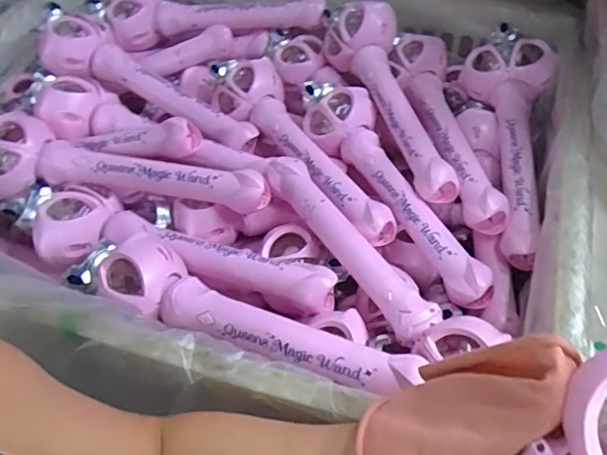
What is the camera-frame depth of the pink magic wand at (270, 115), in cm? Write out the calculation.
Opposite edges: (209, 66), (397, 230)
Actual size parallel to the image plane ≈ 31.7 cm
Apparent size = √((397 - 209)² + (230 - 66)²) = 249 px
Focal length ≈ 540 px
Distance = focal length × actual size / apparent size = 540 × 31.7 / 249 = 68.7 cm
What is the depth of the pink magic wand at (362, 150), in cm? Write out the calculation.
Opposite edges: (307, 83), (491, 295)
Actual size parallel to the image plane ≈ 33.5 cm
Apparent size = √((491 - 307)² + (295 - 83)²) = 281 px
Distance = focal length × actual size / apparent size = 540 × 33.5 / 281 = 64.4 cm
